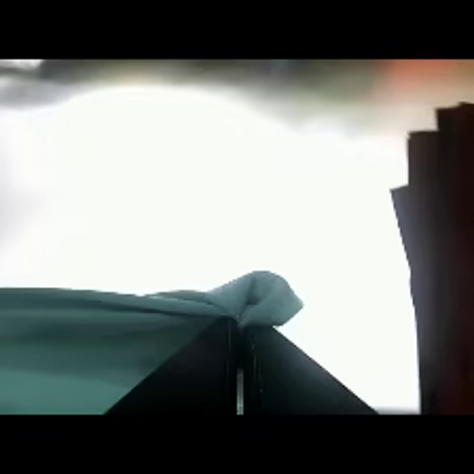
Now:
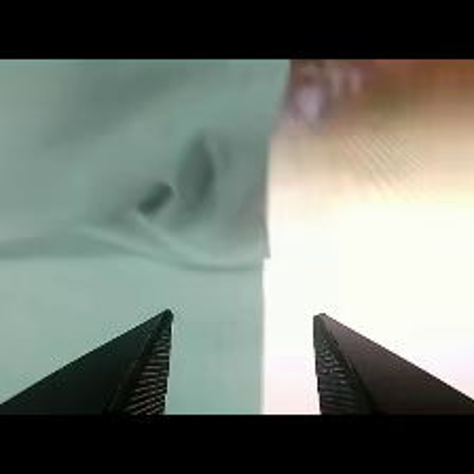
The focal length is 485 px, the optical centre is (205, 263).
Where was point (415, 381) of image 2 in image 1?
on the gripper
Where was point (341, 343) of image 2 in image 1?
on the gripper
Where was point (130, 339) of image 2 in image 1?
on the gripper
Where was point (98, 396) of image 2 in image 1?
on the gripper
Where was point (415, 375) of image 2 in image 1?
on the gripper
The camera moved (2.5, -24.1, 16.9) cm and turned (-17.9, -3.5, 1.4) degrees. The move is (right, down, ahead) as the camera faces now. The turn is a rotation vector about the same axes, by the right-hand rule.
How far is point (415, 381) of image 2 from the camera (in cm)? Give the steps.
In image 1: it moves with the camera, so can't triangulate
Estimated depth ~ 11.7 cm
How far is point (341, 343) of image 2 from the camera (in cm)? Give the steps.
In image 1: it moves with the camera, so can't triangulate
Estimated depth ~ 15.3 cm
